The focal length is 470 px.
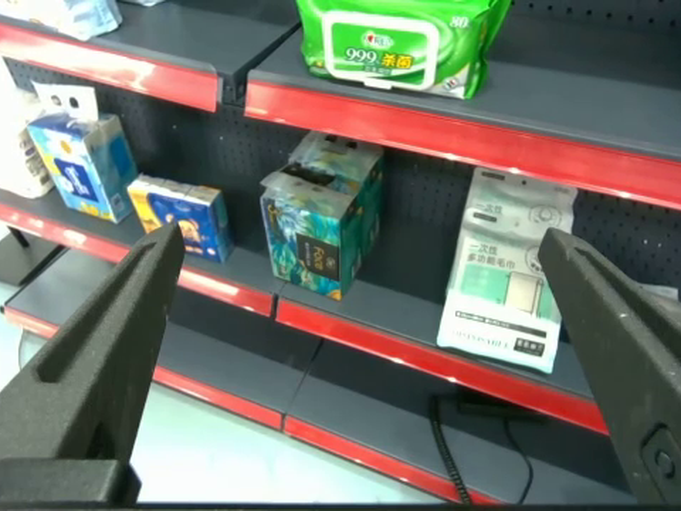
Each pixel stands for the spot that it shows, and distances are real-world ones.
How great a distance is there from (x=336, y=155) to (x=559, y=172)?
367mm

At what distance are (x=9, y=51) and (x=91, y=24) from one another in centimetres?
13.0

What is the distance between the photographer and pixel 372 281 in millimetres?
794

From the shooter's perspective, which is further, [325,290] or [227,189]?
[227,189]

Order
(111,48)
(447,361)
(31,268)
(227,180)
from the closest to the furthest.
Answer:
1. (111,48)
2. (447,361)
3. (227,180)
4. (31,268)

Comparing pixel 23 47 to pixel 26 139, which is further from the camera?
pixel 26 139

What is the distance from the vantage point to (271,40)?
0.553 meters

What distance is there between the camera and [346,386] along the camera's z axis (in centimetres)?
101.7

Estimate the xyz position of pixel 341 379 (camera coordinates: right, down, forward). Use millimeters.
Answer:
(2, 274, 1028)

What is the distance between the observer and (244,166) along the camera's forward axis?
895 mm

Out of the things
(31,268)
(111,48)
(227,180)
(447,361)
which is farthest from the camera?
(31,268)

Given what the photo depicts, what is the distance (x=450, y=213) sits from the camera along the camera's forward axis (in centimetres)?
83.0

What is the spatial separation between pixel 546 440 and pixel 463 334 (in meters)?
0.471

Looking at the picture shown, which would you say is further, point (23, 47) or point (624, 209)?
point (624, 209)

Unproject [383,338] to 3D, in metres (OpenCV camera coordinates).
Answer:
(0.066, 0.127, 0.716)

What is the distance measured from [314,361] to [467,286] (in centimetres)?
46.8

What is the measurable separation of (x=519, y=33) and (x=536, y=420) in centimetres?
78.8

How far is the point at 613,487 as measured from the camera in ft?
3.022

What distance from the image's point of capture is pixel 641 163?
0.414 metres

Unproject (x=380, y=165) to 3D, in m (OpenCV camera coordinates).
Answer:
(0.064, -0.143, 0.741)

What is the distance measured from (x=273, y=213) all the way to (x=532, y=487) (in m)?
0.744

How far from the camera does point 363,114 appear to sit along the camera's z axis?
476mm

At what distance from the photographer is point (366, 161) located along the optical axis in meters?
0.722
